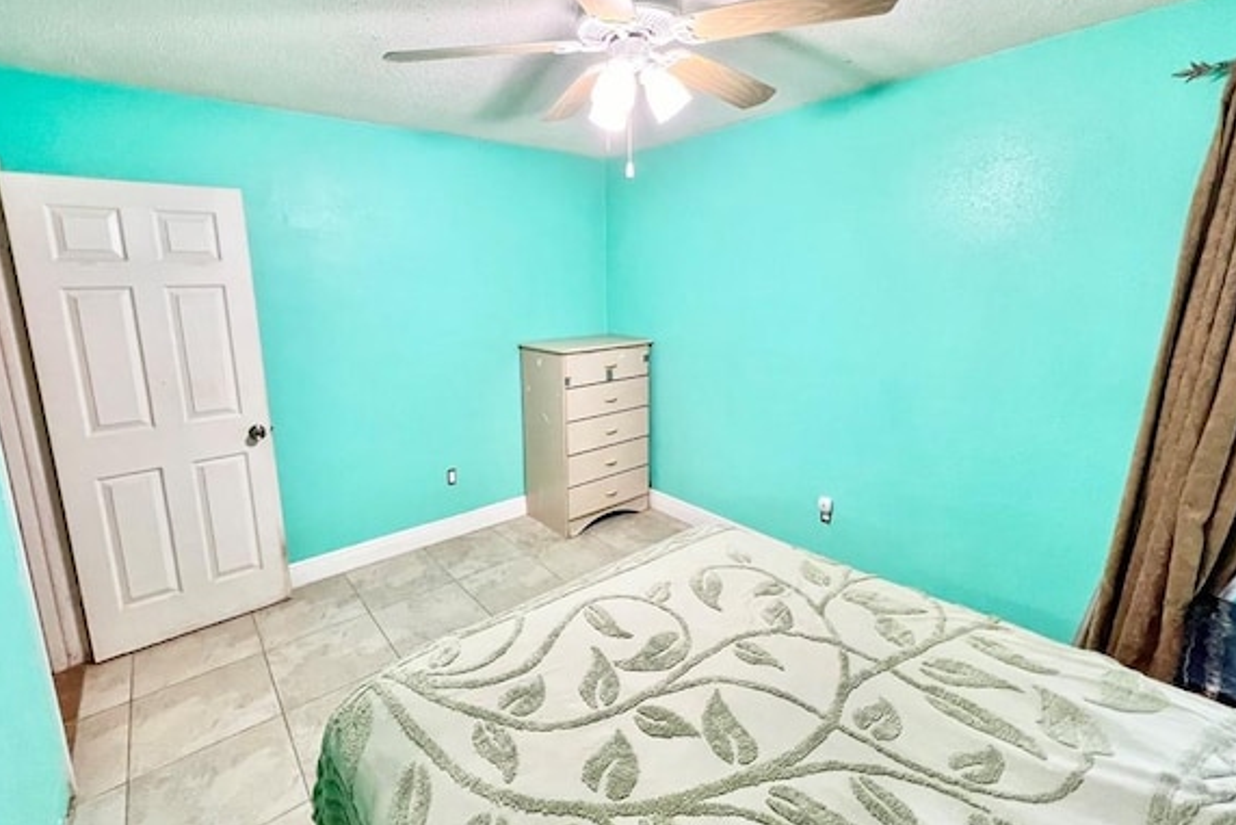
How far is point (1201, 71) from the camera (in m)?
1.519
